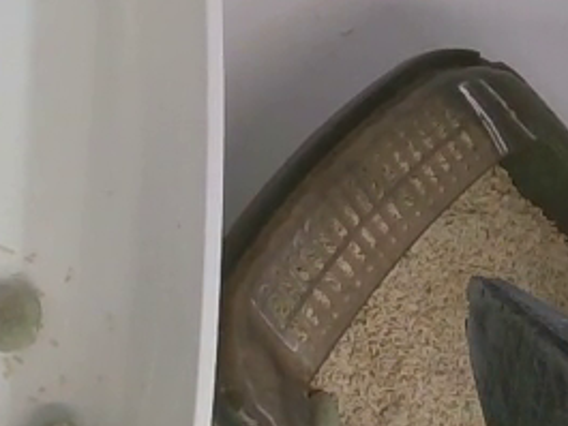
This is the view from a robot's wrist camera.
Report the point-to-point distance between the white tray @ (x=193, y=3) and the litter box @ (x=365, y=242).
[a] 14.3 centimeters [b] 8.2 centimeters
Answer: [a] 14.3 centimeters
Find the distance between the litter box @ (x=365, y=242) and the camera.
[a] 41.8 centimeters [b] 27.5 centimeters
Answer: [a] 41.8 centimeters
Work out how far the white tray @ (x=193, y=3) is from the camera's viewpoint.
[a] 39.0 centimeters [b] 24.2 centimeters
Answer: [a] 39.0 centimeters
